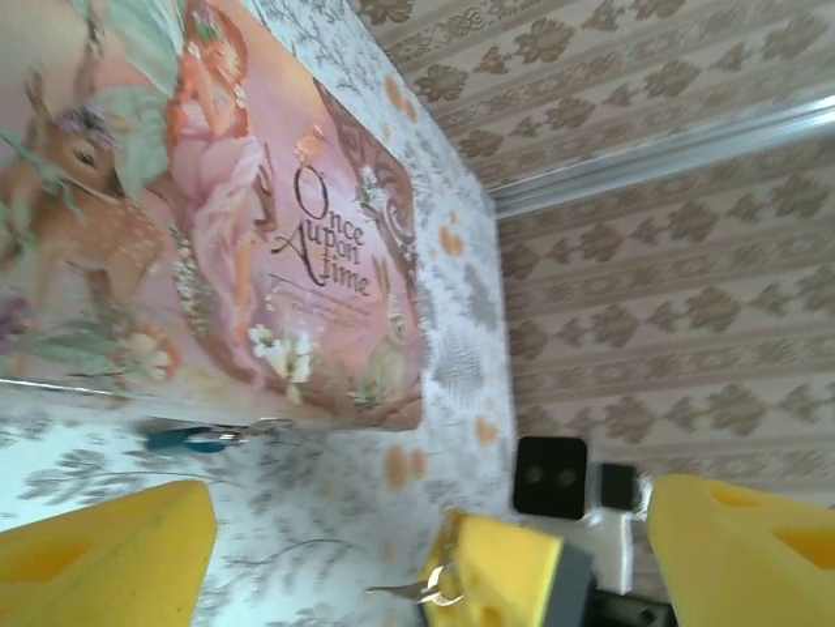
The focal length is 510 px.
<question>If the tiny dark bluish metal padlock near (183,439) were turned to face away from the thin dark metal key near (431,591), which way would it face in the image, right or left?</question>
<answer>Left</answer>
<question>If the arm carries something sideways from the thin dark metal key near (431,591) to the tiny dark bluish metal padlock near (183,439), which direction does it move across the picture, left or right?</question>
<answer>Left</answer>
